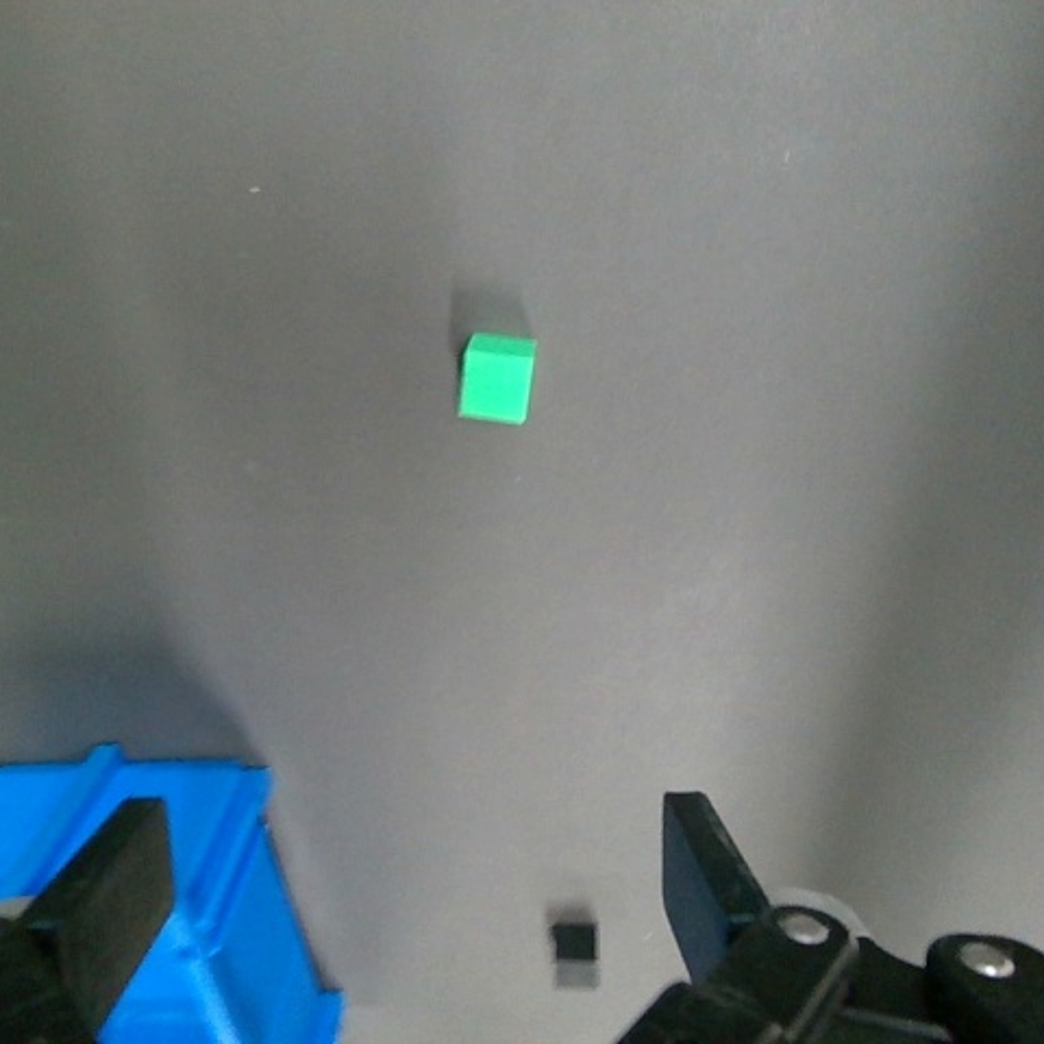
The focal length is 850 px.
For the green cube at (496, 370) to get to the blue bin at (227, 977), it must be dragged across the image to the left.
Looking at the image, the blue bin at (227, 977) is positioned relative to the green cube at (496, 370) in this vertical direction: down.
